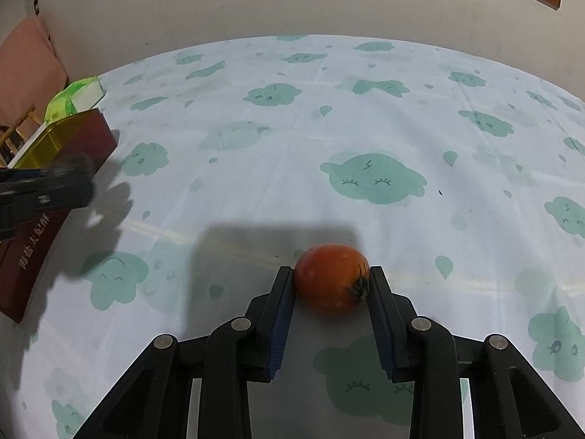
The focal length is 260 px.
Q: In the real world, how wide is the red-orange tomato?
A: roughly 0.032 metres
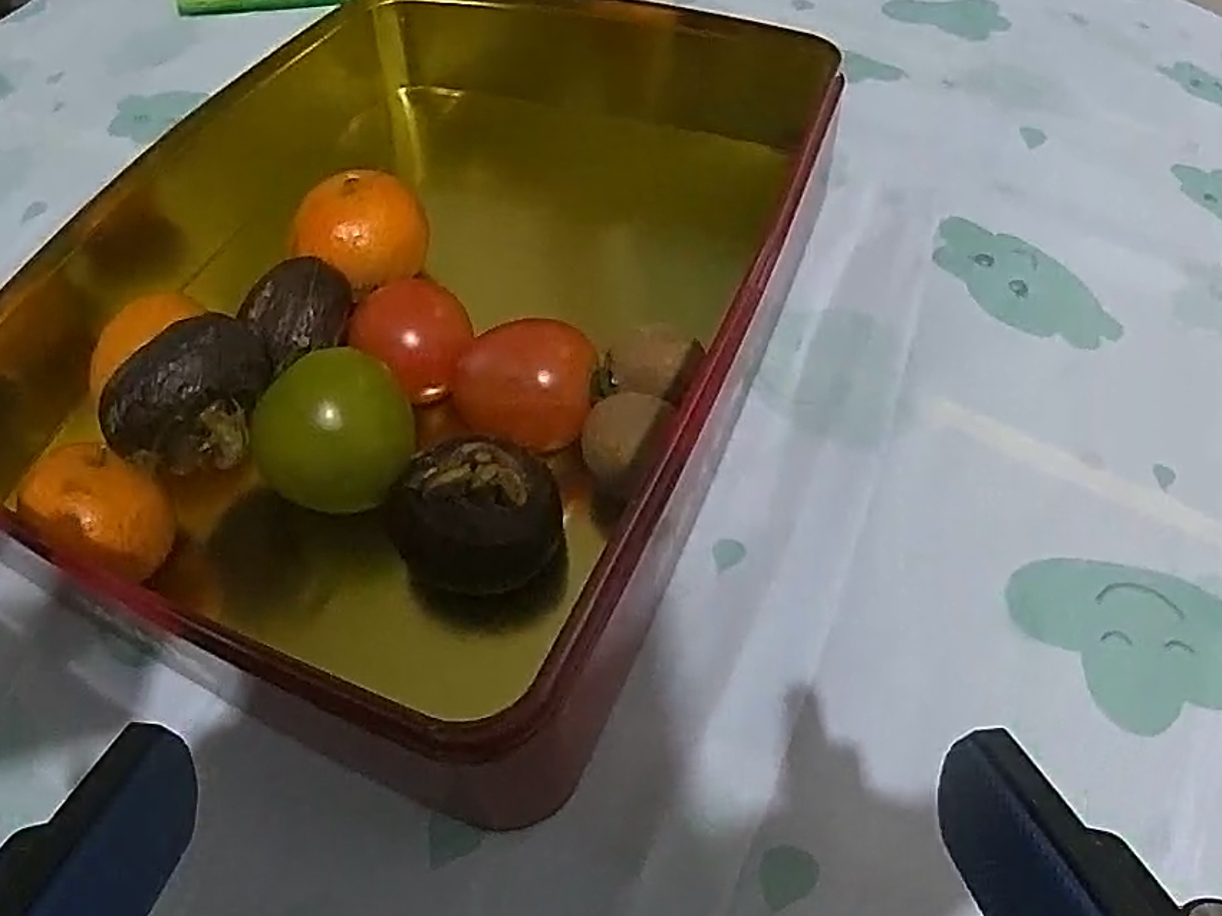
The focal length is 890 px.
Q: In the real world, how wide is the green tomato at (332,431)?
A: roughly 0.035 metres
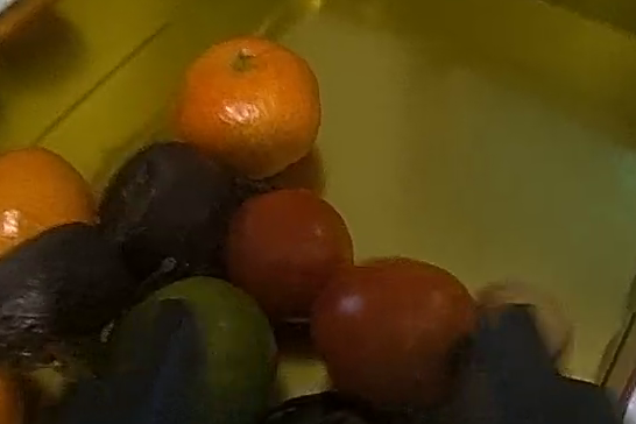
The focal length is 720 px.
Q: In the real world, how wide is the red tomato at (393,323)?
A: roughly 0.030 metres
